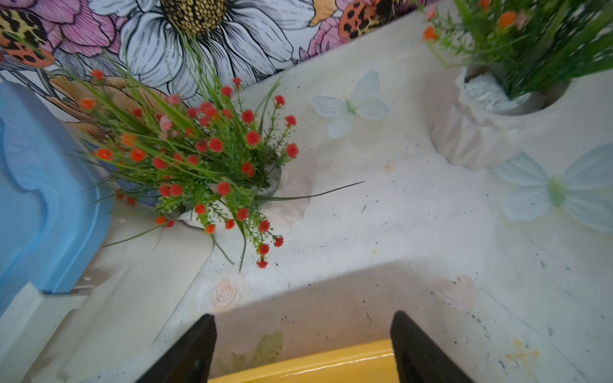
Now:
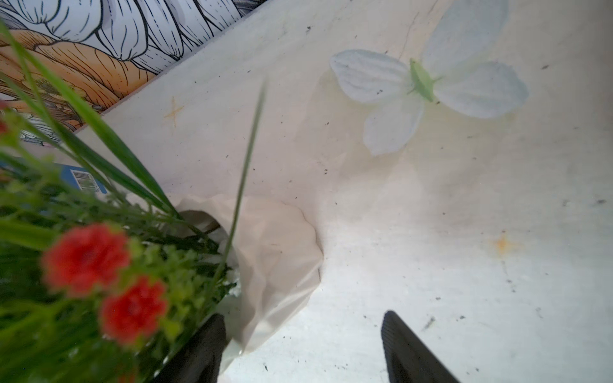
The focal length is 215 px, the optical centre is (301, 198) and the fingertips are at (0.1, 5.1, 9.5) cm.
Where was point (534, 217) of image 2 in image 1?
[398, 154]
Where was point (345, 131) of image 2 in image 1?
[318, 130]
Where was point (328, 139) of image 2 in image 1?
[311, 134]
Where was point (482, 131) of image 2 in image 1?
[376, 125]
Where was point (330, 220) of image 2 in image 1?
[313, 173]
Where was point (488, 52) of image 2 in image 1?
[375, 96]
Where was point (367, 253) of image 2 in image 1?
[333, 183]
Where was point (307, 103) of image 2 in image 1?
[300, 118]
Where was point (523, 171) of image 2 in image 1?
[392, 138]
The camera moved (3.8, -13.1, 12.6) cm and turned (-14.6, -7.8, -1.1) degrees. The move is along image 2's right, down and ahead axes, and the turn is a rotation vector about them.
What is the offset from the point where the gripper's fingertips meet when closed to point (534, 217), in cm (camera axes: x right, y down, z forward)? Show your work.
In image 1: (398, 154)
Lens distortion: small, but non-square pixels can throw off triangulation
Depth ≈ 12.1 cm
Right of the camera = (x − centre x) × depth ÷ focal length = (534 − 301) × 12.1 ÷ 215 = 13.1 cm
Down from the camera = (y − centre y) × depth ÷ focal length = (217 − 198) × 12.1 ÷ 215 = 1.1 cm
Offset = (right, down, depth) − fingertips = (13.1, 1.1, 12.1) − (0.1, 5.1, 9.5) = (13.0, -4.0, 2.6) cm
If I closed now, would that point be between the fingertips? no
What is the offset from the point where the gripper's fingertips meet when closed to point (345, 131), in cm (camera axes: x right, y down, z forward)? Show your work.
In image 1: (318, 130)
Lens distortion: small, but non-square pixels can throw off triangulation
Depth ≈ 17.3 cm
Right of the camera ≈ 3.6 cm
Down from the camera ≈ -5.0 cm
Offset = (right, down, depth) − fingertips = (3.6, -5.0, 17.3) − (0.1, 5.1, 9.5) = (3.5, -10.1, 7.8) cm
If I closed now, would that point be between the fingertips? no
